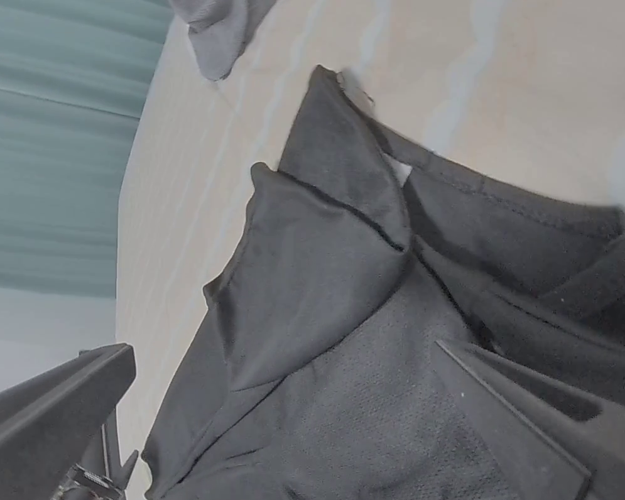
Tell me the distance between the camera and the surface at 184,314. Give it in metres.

about 0.4 meters

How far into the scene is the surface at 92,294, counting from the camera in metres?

about 2.2 meters

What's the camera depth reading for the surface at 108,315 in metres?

about 2.3 meters

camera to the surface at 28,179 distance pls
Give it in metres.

about 1.4 meters

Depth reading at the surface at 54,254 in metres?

about 1.8 meters

